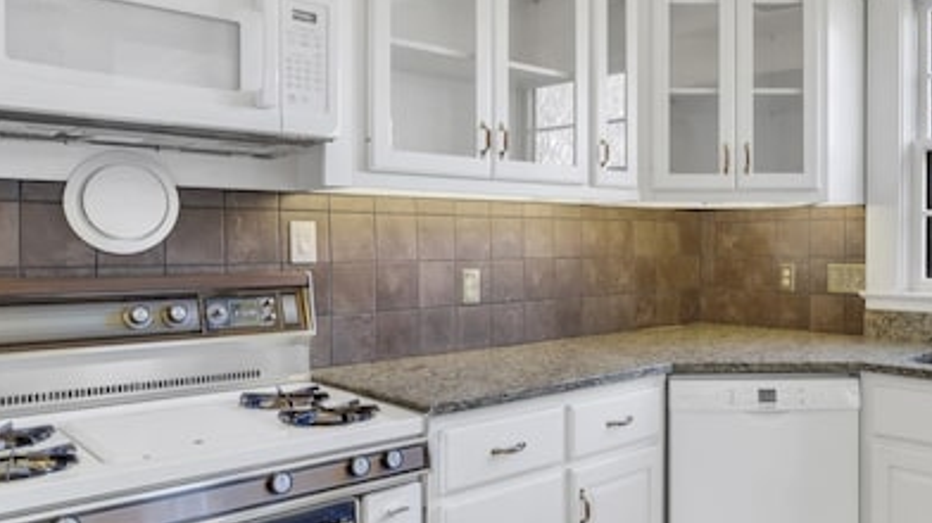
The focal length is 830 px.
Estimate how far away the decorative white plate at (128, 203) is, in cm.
185.4
